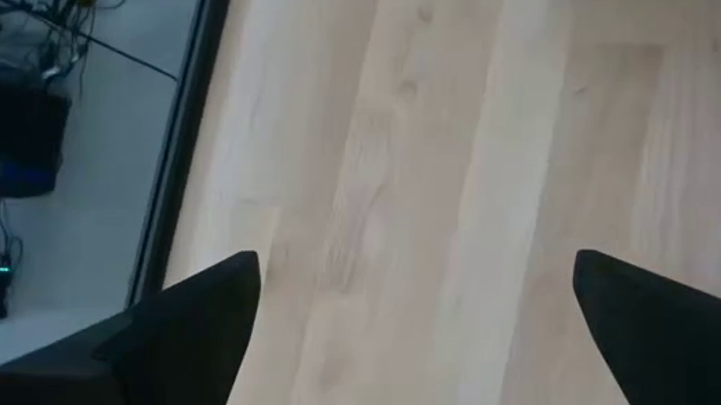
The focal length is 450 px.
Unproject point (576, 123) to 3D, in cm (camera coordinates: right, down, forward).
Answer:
(12.4, -4.5, 25.0)

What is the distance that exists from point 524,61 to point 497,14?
3.8 cm

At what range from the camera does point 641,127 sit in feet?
0.767

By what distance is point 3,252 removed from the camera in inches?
88.90

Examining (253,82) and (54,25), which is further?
(54,25)

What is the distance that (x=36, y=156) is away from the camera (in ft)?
6.830

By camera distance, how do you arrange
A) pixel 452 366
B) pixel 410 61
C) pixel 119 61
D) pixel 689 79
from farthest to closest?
1. pixel 119 61
2. pixel 410 61
3. pixel 452 366
4. pixel 689 79

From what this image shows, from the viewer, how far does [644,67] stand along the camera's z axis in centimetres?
23.6

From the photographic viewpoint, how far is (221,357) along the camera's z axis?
3.48 inches

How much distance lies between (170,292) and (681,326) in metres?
0.089

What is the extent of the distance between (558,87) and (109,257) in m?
1.998

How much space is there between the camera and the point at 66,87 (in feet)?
7.195

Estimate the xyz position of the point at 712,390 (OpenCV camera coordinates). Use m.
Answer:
(0.054, 0.029, 0.067)

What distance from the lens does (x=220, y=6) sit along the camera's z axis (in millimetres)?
403

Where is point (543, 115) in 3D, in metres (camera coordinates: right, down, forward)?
(0.109, -0.052, 0.260)

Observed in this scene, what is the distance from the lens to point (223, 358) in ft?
0.293

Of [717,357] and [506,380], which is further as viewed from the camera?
[506,380]

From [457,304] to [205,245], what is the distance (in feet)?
0.733

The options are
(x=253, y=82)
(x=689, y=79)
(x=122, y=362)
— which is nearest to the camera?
(x=122, y=362)

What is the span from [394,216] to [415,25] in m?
0.135

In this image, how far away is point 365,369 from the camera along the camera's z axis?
298mm

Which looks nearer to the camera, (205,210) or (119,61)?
(205,210)

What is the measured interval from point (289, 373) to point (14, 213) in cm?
257.5
